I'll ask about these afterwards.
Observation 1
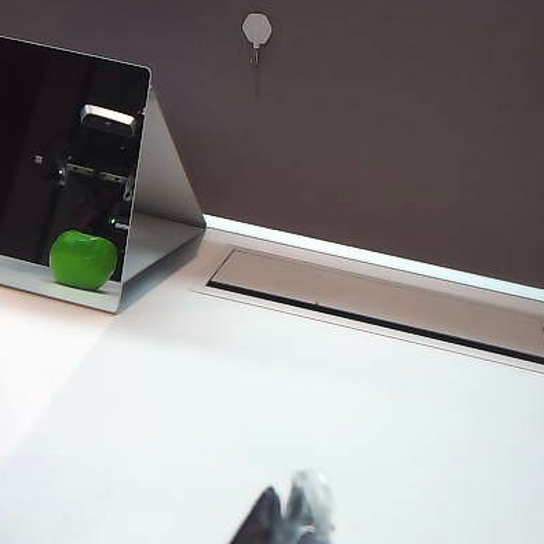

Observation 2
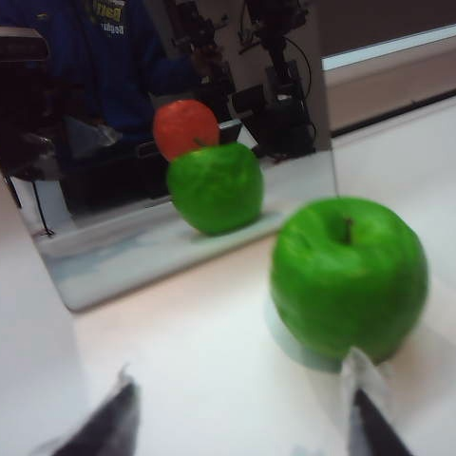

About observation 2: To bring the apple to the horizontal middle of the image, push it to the left.
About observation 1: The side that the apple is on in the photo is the left.
